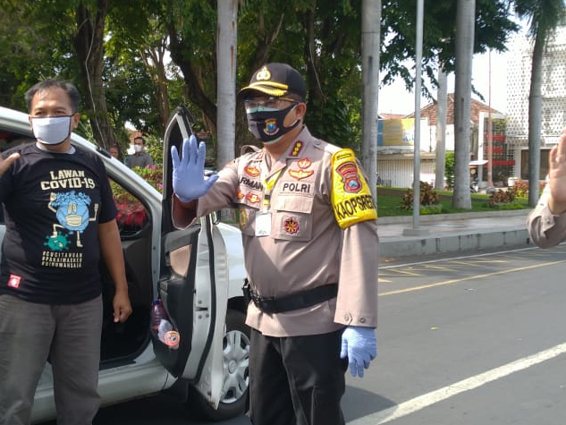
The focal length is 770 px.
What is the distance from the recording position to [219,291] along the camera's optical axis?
3988 millimetres

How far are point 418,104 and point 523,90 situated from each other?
4388 cm

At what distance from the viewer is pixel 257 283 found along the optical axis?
3085 millimetres

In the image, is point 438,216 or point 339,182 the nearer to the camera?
point 339,182

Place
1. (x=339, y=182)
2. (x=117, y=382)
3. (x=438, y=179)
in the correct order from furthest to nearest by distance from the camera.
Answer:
(x=438, y=179), (x=117, y=382), (x=339, y=182)

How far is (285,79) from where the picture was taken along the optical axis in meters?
3.03

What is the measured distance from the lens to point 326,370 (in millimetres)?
2953

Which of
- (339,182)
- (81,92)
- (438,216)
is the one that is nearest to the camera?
(339,182)

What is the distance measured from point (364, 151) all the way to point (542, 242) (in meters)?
14.4

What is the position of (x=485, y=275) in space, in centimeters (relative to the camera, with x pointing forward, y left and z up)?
(1123, -284, -88)

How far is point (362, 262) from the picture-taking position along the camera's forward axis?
284cm

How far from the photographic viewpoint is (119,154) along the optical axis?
16.2 meters

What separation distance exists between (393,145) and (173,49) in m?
11.0

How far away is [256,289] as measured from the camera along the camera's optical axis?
310 centimetres

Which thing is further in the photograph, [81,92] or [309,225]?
[81,92]

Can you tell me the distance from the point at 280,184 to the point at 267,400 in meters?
0.86

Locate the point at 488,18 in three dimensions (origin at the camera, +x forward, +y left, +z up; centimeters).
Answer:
(2301, -592, 563)

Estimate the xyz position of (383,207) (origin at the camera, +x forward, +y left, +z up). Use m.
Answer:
(20.33, -2.56, 0.14)

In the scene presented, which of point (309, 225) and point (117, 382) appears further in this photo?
point (117, 382)

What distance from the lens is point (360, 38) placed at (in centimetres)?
2044

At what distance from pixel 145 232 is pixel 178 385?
2.84 feet

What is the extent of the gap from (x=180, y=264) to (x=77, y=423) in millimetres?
827

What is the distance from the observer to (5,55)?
58.2ft
